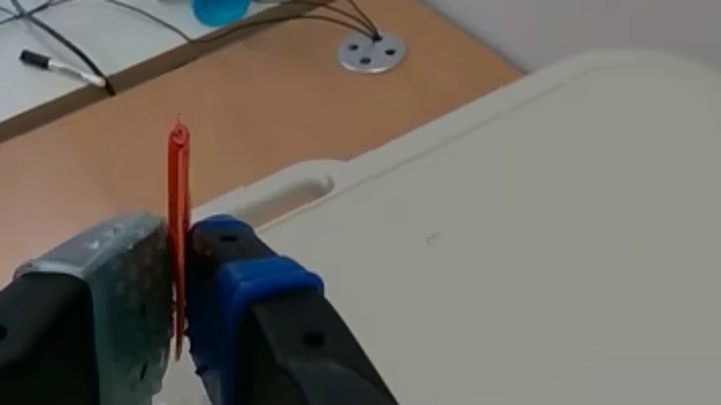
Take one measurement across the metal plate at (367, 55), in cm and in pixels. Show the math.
Real size ≈ 7.3 cm
Edges: (339, 53), (406, 53)
Size in the image = 406 - 339 = 67 px
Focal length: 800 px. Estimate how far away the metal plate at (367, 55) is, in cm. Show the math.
Depth = focal length * real size / size in the image = 800 * 7.3 / 67 = 87.2 cm
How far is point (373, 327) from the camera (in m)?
0.368
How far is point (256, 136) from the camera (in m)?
0.810
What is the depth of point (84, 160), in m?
0.827
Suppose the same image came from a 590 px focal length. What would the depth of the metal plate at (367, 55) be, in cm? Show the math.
Depth = focal length * real size / size in the image = 590 * 7.3 / 67 = 64.3 cm
